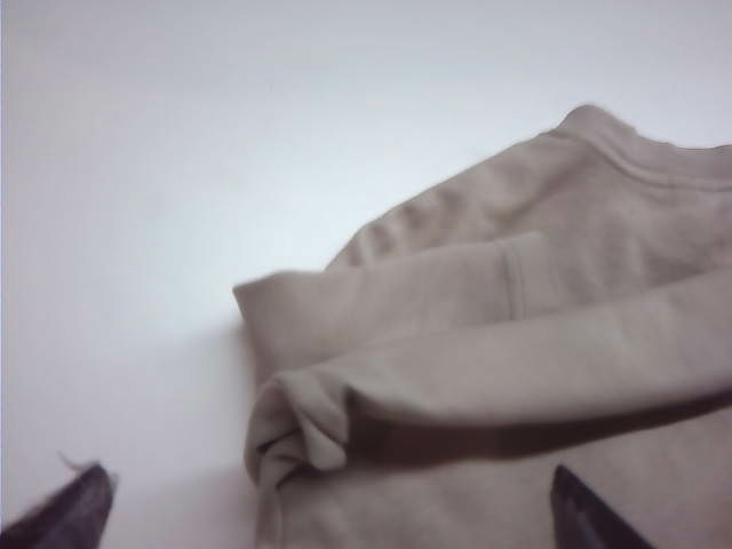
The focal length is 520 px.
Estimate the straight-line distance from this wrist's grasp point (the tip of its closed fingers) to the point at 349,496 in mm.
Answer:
77

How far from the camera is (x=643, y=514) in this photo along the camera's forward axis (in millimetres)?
179

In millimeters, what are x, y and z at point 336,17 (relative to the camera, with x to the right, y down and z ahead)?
(-19, -129, 261)

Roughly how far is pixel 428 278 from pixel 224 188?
9.3 centimetres

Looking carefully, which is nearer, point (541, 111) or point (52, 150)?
point (52, 150)

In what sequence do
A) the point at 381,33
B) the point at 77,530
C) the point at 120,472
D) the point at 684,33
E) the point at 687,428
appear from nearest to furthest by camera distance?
the point at 77,530, the point at 120,472, the point at 687,428, the point at 381,33, the point at 684,33

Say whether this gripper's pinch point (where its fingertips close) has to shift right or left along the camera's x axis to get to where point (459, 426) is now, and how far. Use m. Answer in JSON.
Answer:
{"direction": "right", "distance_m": 0.035}

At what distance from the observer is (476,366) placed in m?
0.165

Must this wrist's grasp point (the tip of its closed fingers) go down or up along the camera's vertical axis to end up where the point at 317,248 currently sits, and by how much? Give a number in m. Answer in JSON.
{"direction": "up", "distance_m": 0.049}

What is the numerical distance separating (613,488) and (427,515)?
0.068 m

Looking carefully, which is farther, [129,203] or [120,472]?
[129,203]

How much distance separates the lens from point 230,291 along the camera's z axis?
201 mm

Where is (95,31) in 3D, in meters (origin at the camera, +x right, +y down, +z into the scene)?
(-0.123, -0.108, 0.229)

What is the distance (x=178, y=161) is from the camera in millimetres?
216

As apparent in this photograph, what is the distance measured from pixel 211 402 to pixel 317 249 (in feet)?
0.234

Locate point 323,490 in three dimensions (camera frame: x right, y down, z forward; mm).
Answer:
(-17, 68, 165)

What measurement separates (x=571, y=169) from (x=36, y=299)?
224 millimetres

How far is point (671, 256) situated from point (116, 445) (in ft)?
0.792

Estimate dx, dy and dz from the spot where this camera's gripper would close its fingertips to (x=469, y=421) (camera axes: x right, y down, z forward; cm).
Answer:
(3.8, 0.7, 6.4)

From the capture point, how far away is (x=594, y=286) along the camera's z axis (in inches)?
8.93

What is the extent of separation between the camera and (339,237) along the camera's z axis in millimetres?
218

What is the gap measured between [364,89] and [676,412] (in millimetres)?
192

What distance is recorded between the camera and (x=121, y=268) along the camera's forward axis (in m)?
0.196

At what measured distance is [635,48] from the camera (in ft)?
0.974

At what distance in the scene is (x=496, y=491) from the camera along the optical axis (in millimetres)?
174

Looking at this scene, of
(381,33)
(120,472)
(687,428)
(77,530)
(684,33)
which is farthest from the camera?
(684,33)

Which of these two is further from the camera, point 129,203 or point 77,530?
point 129,203
